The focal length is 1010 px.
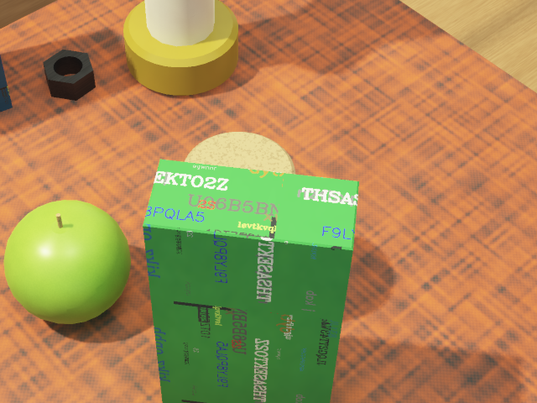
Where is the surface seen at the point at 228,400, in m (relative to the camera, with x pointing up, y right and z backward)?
(-0.108, -0.022, -0.552)

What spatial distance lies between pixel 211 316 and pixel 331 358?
65 millimetres

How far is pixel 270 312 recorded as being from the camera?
480 mm

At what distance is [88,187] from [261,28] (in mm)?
197

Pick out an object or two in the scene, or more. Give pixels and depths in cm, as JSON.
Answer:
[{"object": "box", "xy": [247, 281], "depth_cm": 46.3}]

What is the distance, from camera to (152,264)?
0.462 metres

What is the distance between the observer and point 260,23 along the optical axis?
2.545ft

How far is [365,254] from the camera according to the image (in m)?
0.639

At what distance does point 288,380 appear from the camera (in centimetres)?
52.7

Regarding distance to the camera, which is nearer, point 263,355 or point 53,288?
point 263,355

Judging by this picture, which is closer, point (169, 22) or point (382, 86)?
point (169, 22)

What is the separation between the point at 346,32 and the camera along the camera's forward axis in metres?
0.772

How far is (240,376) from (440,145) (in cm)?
25.2

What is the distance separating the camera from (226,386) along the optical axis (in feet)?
1.773

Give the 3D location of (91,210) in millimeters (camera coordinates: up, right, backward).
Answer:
(-5, -101, -578)

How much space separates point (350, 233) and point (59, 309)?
0.655 feet

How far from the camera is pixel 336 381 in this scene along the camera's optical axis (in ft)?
1.905

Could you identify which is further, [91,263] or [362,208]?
[362,208]
